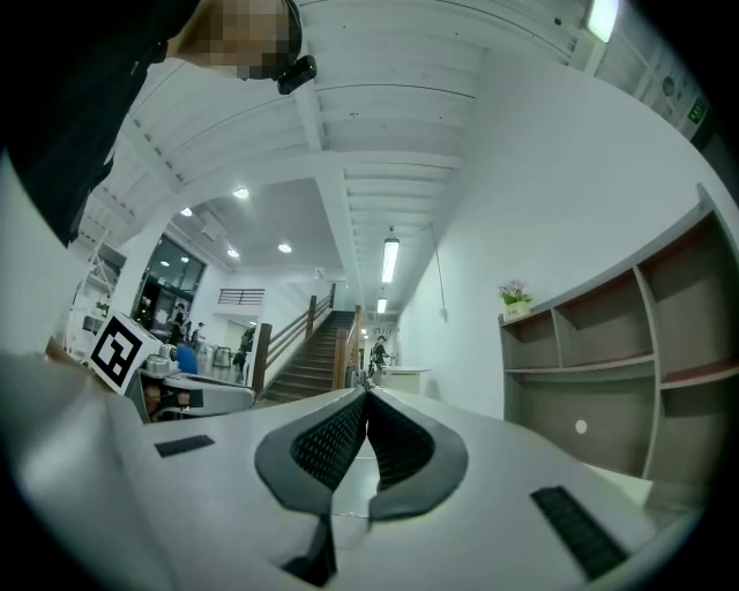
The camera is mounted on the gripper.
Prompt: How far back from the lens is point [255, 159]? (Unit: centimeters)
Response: Close to 127.1 cm.

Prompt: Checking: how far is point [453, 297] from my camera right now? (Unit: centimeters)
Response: About 161.4 cm.

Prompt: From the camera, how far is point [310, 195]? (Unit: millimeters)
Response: Approximately 2084 mm.

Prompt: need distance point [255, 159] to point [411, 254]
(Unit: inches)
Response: Straight line: 105.6 in.

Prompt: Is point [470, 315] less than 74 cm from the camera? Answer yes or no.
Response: No.

